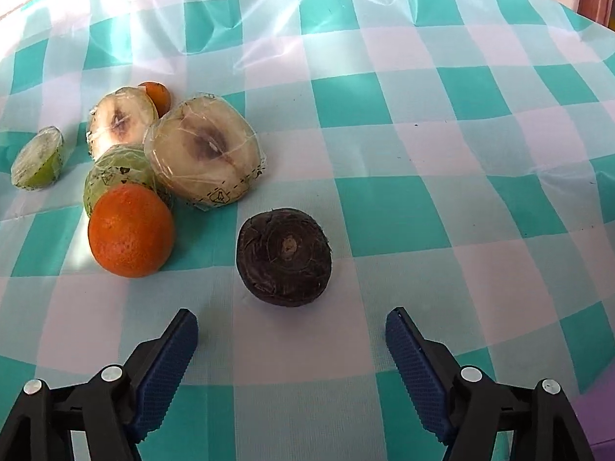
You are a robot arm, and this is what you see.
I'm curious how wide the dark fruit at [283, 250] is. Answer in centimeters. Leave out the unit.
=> 3.9
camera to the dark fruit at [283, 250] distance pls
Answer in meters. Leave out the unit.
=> 0.120
